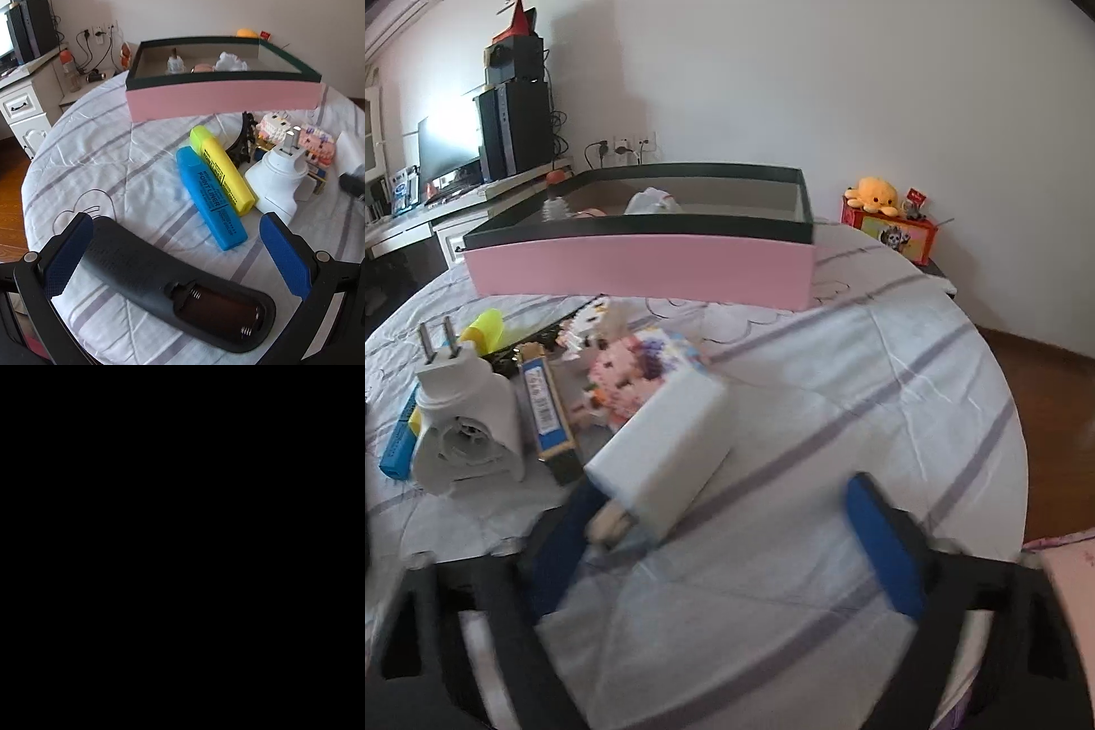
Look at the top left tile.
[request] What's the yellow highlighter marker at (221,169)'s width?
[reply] 0.7 inches
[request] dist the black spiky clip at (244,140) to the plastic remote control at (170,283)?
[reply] 6.0 inches
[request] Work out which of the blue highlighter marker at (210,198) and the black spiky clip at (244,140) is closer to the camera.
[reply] The blue highlighter marker
